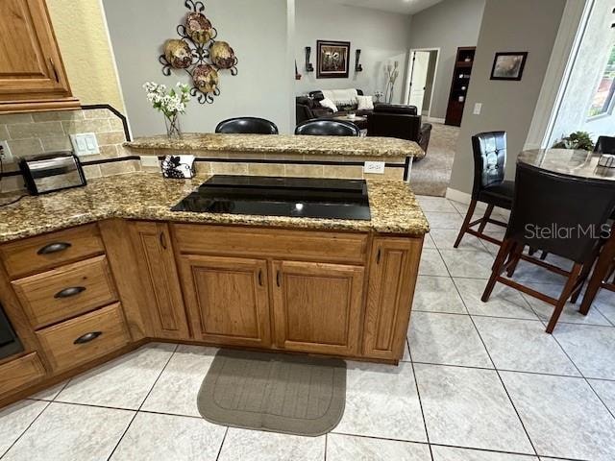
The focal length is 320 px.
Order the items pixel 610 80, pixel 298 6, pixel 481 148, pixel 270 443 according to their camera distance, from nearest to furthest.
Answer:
1. pixel 270 443
2. pixel 481 148
3. pixel 610 80
4. pixel 298 6

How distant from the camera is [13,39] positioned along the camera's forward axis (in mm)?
1224

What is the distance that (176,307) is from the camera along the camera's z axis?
168 centimetres

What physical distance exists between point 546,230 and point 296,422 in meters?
1.74

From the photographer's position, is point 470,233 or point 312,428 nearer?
point 312,428

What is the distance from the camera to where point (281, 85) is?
4.45 m

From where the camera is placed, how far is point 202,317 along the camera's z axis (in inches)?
66.9

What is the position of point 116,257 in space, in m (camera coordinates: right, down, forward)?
(-0.92, 0.13, 1.54)

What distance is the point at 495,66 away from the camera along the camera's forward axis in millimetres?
3242

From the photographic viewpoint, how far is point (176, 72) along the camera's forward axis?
11.6 ft

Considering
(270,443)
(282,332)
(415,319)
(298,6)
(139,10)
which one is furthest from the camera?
(298,6)

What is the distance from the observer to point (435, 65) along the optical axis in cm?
1014

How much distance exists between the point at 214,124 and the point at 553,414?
4088 mm

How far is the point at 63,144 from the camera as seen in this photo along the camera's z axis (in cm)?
172

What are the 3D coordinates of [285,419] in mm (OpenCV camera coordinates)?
(-101, 884, 1499)

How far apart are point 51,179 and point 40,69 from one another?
1.84 feet

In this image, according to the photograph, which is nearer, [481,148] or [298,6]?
[481,148]

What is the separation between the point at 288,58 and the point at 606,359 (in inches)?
175

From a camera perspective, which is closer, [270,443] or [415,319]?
[270,443]

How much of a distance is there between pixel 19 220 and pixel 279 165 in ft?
4.01

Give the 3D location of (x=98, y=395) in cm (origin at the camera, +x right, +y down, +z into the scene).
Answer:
(-104, 82, 160)

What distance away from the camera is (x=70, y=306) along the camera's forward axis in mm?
1510

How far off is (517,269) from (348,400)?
192 centimetres
